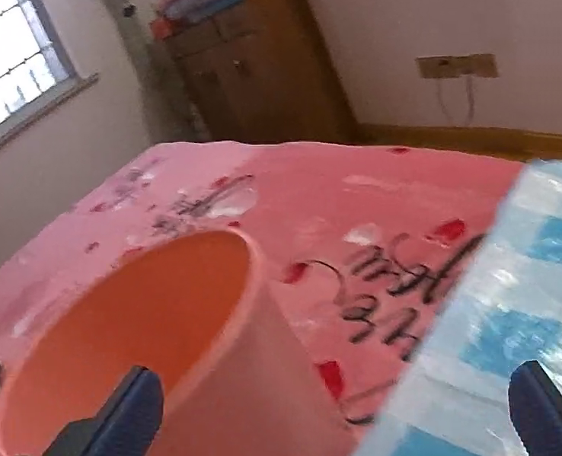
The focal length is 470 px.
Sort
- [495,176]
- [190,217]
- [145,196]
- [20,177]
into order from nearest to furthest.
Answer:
[495,176] → [190,217] → [145,196] → [20,177]

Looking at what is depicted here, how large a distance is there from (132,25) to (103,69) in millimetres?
308

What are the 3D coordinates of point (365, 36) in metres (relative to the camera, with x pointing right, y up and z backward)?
(0.334, 0.803, -1.828)

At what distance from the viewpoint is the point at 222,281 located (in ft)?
1.116

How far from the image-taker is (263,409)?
0.227 metres

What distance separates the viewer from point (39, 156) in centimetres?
243.0

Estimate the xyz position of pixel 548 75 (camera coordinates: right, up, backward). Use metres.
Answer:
(0.864, 0.515, -1.305)

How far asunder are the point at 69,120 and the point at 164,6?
0.913 metres

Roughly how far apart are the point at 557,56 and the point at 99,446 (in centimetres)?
158.3

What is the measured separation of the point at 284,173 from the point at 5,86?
234.1cm

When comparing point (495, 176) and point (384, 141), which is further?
point (384, 141)

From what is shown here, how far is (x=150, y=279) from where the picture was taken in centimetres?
36.3

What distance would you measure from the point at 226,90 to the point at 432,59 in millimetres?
1084

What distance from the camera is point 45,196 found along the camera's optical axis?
97.39 inches

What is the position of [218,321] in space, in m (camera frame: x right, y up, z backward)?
(-0.050, -0.073, -0.360)

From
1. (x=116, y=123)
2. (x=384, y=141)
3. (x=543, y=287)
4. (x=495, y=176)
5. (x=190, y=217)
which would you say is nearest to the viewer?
(x=543, y=287)

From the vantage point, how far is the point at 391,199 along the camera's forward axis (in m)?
0.698

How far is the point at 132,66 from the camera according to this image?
264.2cm

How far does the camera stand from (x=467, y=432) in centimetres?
24.3

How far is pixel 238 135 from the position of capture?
2503 millimetres

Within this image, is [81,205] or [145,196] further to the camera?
[81,205]

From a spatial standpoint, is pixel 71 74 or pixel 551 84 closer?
pixel 551 84

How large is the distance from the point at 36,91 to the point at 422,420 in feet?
9.535
